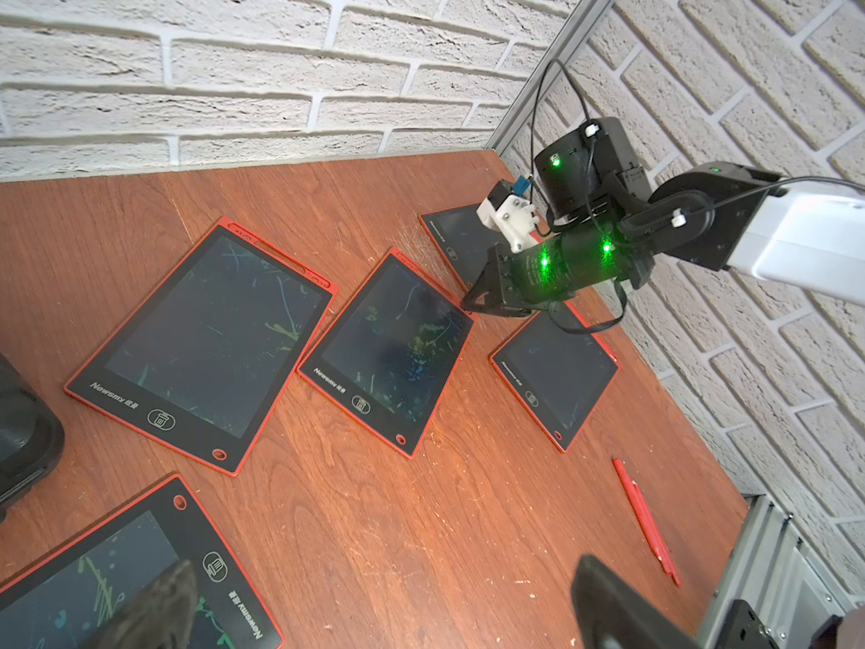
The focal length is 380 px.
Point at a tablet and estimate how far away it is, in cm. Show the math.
Pixel: (188, 375)
Edges: (148, 436), (257, 237)
Size in the image = √((257 − 148)² + (436 − 237)²) = 227 px
True size ≈ 21.9 cm
Distance from the camera = focal length × true size / size in the image = 380 × 21.9 / 227 = 36.7 cm
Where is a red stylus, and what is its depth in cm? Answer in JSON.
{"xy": [657, 544], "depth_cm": 46.5}
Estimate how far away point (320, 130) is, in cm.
51.0
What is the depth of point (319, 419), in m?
0.366
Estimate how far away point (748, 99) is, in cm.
48.1
